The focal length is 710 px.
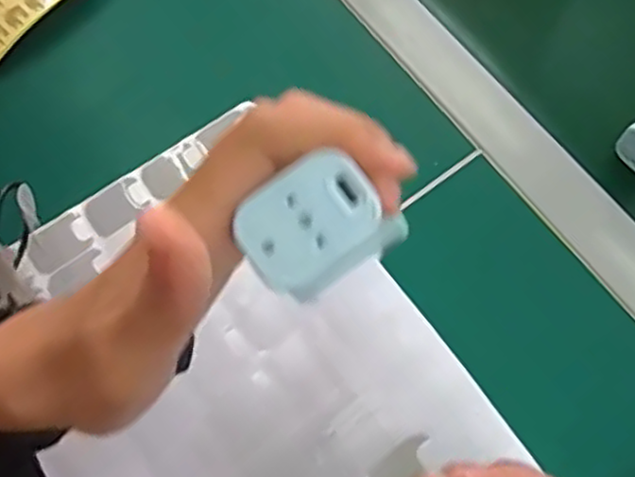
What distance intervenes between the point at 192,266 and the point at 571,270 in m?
0.313

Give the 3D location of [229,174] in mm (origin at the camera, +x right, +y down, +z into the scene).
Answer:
(-25, -18, 198)

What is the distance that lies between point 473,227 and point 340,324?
12.4 cm

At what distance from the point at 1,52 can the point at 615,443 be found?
16.98 inches

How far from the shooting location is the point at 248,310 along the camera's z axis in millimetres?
386

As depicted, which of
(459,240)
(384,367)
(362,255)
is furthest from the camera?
(459,240)

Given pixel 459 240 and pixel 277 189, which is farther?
pixel 459 240

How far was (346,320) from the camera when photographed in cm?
37.8

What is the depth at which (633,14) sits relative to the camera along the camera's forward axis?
3.266ft

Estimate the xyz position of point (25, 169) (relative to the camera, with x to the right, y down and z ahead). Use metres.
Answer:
(-0.202, -0.049, 0.494)

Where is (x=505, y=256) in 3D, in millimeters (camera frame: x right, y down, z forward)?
(118, 10, 442)

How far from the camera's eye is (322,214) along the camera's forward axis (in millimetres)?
201

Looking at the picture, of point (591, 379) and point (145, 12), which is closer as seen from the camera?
point (591, 379)

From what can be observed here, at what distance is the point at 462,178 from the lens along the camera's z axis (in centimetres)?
45.0

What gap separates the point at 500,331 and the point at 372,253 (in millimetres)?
151

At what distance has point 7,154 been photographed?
1.583 ft

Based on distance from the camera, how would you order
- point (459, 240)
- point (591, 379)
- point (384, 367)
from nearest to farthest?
point (384, 367) → point (591, 379) → point (459, 240)

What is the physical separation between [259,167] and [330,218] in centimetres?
2.5

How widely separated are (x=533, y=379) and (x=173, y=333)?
0.951 ft

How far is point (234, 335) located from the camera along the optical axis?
383 millimetres

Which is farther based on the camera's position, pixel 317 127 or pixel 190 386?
pixel 190 386

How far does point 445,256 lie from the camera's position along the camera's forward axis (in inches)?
17.90

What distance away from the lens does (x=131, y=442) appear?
36.8cm
